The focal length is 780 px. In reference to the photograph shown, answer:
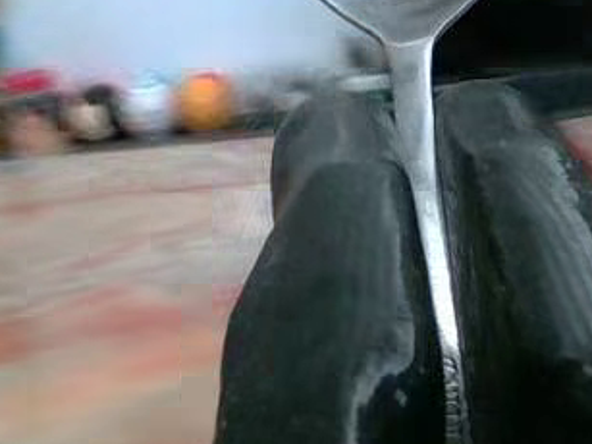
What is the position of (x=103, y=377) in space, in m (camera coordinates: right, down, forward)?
(-0.099, 0.079, 0.405)

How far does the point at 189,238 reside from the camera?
0.552 meters

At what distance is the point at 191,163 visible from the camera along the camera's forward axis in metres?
0.759

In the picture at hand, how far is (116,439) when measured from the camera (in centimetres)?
35.5

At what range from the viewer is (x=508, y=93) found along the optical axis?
0.311 feet

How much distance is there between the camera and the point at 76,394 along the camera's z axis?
15.41 inches

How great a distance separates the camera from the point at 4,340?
0.455 metres

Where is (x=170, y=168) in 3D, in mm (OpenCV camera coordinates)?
(-123, -52, 751)

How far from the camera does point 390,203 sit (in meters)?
0.068

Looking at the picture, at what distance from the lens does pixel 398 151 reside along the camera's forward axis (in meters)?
0.087

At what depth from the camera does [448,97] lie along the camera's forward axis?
0.099 meters

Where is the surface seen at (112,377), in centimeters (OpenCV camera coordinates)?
(-9.4, 7.9, 40.4)
